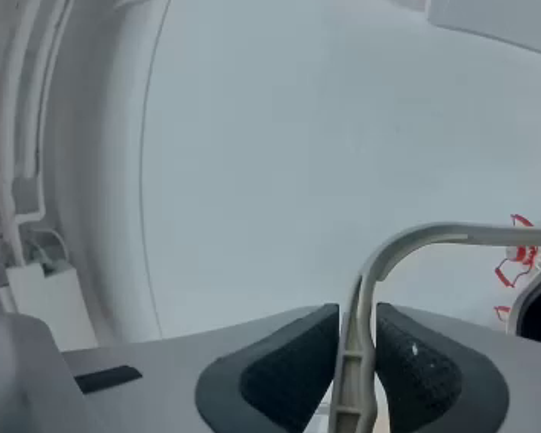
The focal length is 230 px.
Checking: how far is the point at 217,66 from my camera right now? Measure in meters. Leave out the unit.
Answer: 0.923
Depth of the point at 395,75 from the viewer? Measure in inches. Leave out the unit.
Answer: 24.1
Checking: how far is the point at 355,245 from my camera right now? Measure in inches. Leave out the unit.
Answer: 31.5
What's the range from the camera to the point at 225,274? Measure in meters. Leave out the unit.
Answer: 1.106
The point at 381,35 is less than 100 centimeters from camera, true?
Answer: yep
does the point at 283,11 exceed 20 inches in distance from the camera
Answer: yep
